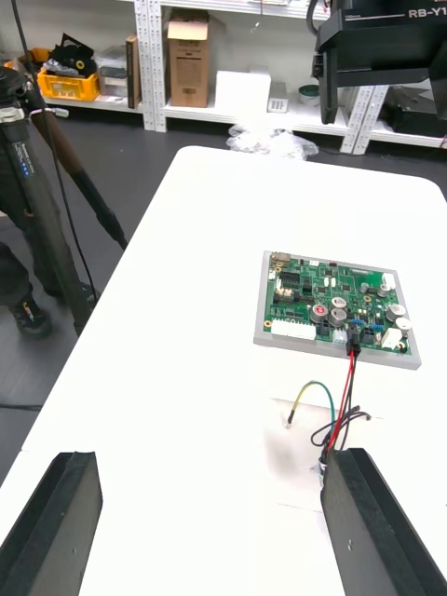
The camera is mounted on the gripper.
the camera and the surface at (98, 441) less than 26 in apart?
yes

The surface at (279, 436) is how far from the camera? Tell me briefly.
I'd estimate 19.6 in.

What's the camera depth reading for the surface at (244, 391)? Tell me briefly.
Roughly 21.3 in from the viewpoint.

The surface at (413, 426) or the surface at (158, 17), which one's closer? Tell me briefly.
the surface at (413, 426)

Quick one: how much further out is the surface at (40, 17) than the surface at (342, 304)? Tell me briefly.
By about 75.7 in.

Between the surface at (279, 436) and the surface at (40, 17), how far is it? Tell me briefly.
Straight line: 120.1 in.

